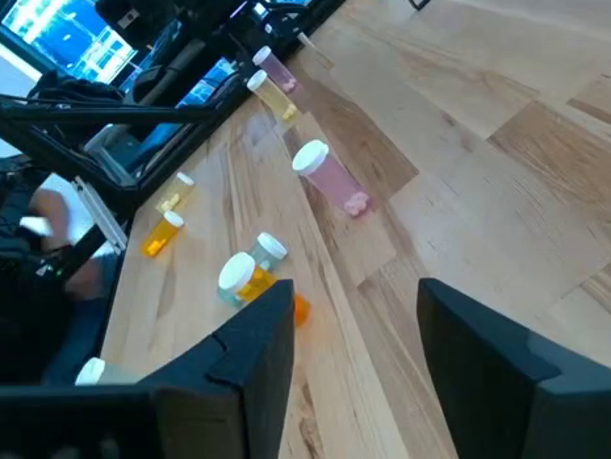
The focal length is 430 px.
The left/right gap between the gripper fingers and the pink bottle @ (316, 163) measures 16 millimetres left.
